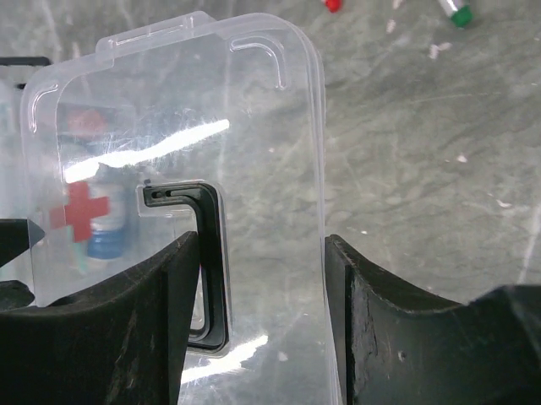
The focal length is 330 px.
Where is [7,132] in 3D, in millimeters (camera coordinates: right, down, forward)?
(-365, -92, 445)

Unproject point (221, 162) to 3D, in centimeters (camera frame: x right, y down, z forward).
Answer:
(-4.8, -3.3, 28.7)

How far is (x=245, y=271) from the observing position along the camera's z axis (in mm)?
299

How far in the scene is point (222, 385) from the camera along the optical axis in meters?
0.338

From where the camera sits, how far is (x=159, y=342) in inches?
3.56

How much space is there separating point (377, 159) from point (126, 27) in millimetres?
277

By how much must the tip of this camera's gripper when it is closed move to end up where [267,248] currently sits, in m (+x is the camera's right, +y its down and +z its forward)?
(-0.005, 0.024, 0.133)

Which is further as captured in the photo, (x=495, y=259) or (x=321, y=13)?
(x=321, y=13)

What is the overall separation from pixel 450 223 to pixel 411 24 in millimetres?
126

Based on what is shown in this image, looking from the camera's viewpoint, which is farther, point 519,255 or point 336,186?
point 336,186

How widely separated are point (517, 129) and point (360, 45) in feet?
0.354

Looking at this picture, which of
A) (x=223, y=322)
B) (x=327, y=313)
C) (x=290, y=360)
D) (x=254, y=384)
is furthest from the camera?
(x=254, y=384)

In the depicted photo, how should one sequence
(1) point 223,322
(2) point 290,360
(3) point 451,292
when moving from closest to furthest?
1. (1) point 223,322
2. (3) point 451,292
3. (2) point 290,360

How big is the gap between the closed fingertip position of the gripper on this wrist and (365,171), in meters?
0.111

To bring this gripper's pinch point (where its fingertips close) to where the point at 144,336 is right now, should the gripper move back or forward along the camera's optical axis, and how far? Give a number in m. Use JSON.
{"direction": "back", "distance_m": 0.069}

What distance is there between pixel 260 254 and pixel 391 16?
0.201 m

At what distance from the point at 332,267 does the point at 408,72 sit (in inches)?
5.83

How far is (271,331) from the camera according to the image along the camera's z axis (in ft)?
0.969

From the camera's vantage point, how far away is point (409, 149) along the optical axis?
0.706 ft

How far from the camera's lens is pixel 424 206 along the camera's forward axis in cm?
21.6

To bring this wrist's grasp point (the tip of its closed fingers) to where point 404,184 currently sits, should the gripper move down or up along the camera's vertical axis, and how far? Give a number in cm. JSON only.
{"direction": "up", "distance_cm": 2.7}

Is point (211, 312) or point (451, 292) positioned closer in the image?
point (211, 312)

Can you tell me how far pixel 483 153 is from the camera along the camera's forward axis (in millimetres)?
195

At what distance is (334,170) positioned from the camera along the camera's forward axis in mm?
242

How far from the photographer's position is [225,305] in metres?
0.147

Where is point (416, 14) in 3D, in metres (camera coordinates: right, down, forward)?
(0.085, -0.113, 0.201)

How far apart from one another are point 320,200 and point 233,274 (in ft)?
0.376
